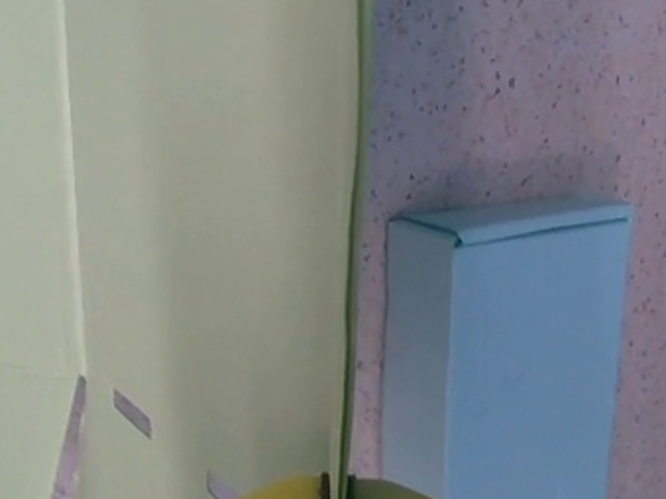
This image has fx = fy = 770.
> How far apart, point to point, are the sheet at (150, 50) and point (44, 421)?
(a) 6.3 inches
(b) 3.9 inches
b
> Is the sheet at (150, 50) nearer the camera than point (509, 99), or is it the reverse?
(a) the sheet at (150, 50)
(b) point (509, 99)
a
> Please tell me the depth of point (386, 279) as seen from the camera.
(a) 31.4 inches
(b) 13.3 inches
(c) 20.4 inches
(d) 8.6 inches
b
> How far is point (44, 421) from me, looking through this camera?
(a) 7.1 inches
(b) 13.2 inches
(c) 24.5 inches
a
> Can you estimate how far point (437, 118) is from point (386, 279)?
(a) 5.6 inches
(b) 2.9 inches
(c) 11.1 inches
b
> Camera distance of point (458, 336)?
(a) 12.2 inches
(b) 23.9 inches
a
